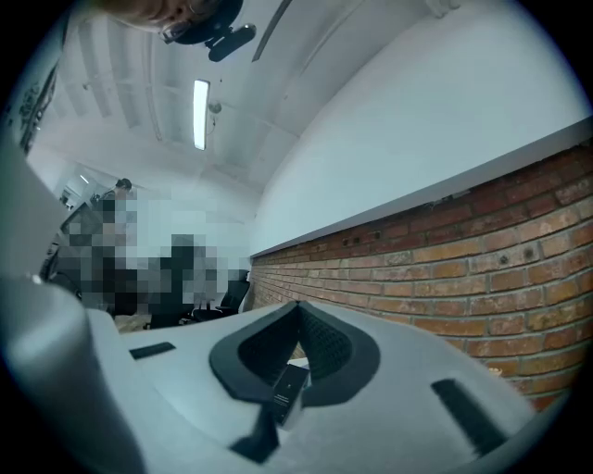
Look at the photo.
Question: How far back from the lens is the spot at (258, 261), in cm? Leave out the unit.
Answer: 233.3

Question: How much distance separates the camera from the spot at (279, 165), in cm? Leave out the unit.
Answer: 245.1

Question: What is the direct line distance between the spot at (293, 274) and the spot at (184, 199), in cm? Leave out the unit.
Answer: 281.4

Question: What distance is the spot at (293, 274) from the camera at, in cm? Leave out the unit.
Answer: 113.4

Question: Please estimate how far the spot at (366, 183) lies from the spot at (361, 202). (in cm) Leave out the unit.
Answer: 8.7

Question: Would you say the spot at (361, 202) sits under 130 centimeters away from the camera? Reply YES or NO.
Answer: YES

